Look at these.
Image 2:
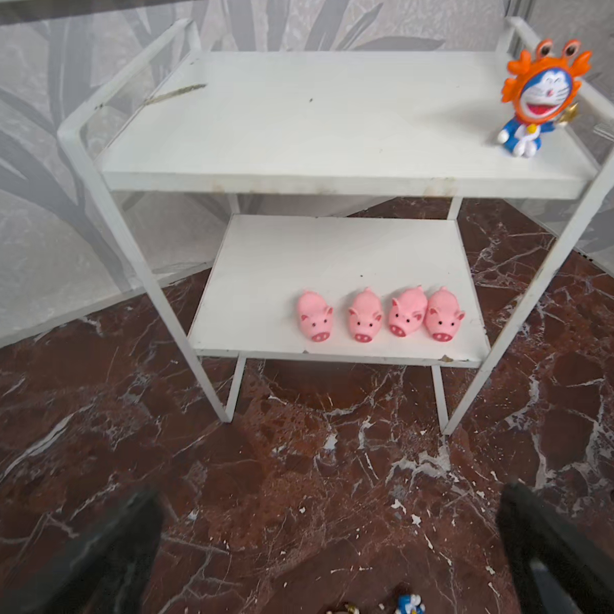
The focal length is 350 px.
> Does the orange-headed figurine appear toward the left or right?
right
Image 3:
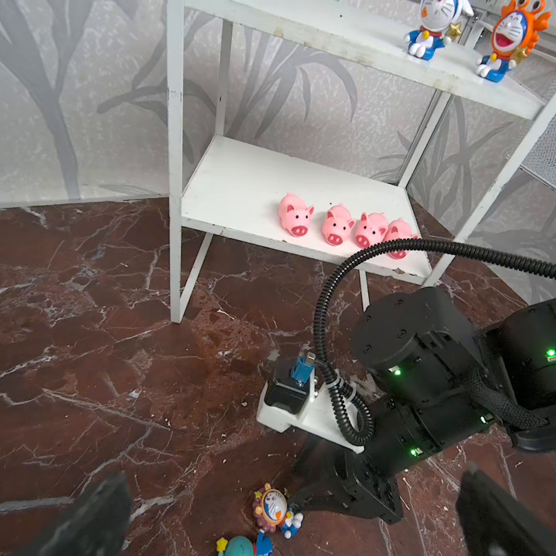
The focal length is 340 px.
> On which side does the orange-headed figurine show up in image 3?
right
